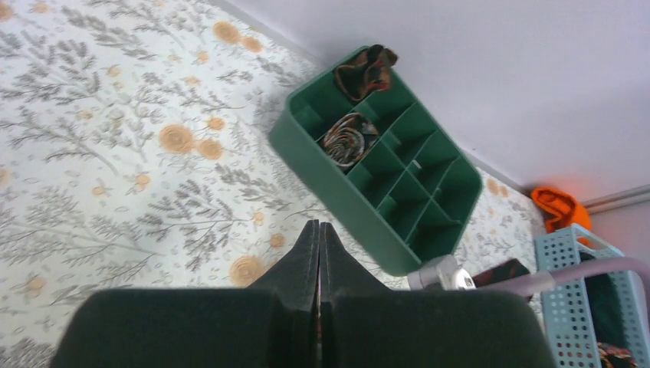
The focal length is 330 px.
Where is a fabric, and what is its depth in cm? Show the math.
Location: (350, 137)
Endpoints: (334, 124), (365, 154)
Size in the image = sqrt((365 - 334)**2 + (154 - 124)**2) = 43 px
Actual size ~ 6.0 cm
Distance from the camera = focal length * actual size / size in the image = 330 * 6.0 / 43 = 46.0 cm
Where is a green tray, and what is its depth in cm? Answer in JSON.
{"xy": [400, 201], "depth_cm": 53.0}
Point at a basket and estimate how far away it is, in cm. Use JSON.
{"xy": [565, 302], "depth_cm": 62.5}
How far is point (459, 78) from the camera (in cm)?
57.2
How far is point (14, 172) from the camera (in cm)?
30.7
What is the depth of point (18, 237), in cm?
29.2
